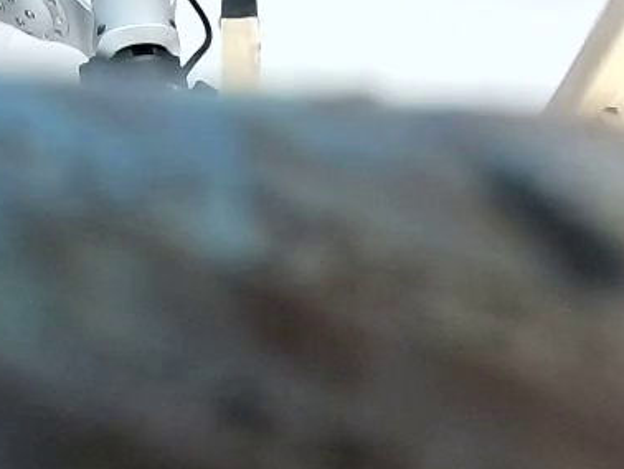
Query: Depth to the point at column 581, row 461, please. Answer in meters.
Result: 0.06
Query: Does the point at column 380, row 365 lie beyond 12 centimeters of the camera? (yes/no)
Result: no
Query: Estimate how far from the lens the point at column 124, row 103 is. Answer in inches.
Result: 5
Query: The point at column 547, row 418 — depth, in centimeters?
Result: 7
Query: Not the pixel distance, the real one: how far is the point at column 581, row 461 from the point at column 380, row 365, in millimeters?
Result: 27
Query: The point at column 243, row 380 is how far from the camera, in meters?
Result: 0.06
